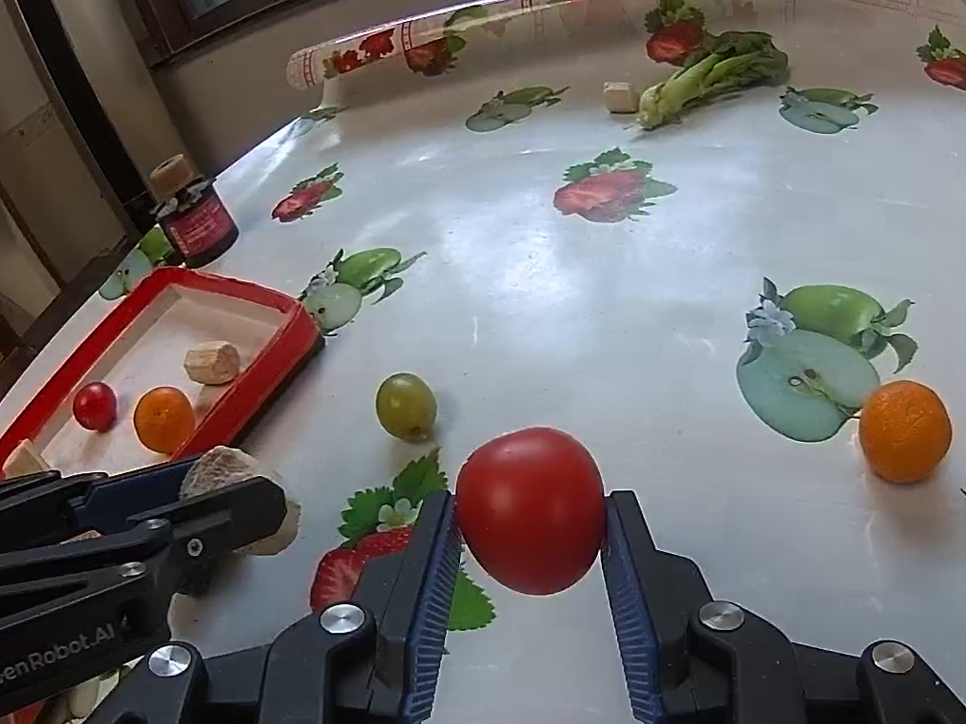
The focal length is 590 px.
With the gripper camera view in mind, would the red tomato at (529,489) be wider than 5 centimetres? no
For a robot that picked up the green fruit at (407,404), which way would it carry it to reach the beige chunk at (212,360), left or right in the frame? left
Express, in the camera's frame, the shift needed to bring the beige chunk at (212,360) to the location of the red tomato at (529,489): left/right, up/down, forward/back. 17.3 centimetres to the right; 2.3 centimetres down; 17.9 centimetres back
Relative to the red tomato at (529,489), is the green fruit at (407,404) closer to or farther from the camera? farther
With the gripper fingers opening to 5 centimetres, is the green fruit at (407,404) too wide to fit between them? no
